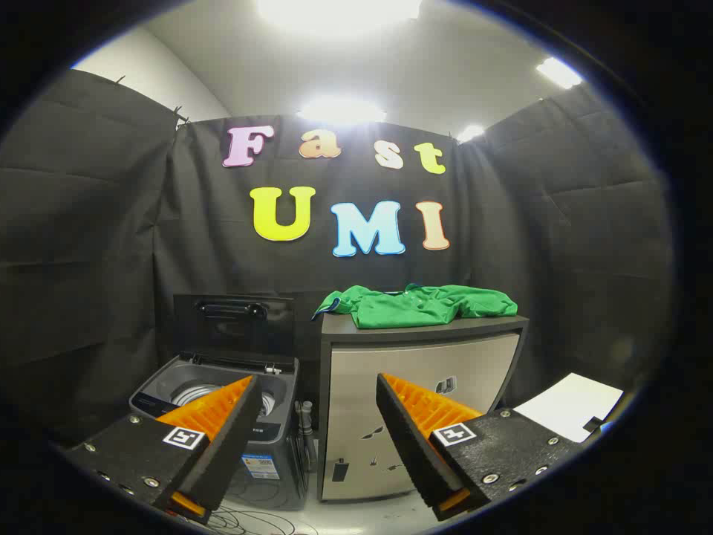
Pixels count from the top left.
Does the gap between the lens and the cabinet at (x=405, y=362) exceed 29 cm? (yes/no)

Yes.

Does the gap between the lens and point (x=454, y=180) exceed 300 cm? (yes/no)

No.

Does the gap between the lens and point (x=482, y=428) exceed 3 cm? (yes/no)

Yes.

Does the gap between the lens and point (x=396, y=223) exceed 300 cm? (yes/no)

No.

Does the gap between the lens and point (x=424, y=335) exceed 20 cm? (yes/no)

Yes.

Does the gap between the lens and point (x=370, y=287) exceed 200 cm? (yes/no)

No.

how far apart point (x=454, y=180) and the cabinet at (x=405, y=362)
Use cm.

139.8 cm.

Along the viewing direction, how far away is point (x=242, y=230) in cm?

106.8 cm.

